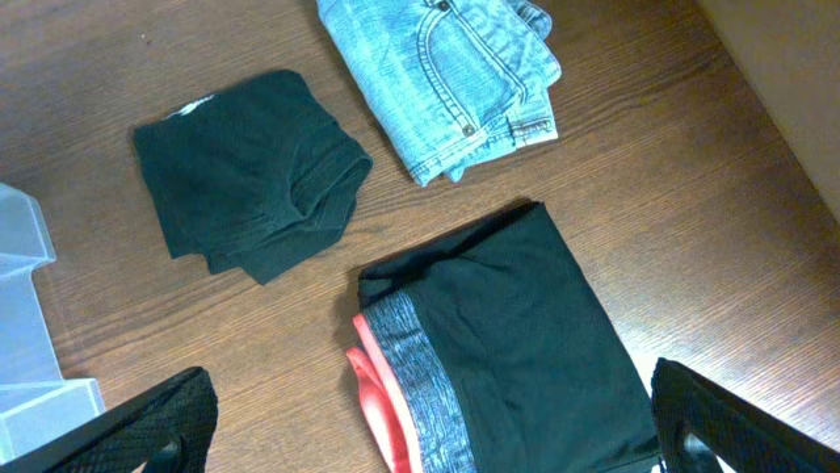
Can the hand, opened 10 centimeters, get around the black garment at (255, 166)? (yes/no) No
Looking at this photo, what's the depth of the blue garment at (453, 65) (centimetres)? 35.2
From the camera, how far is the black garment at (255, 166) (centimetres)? 33.7
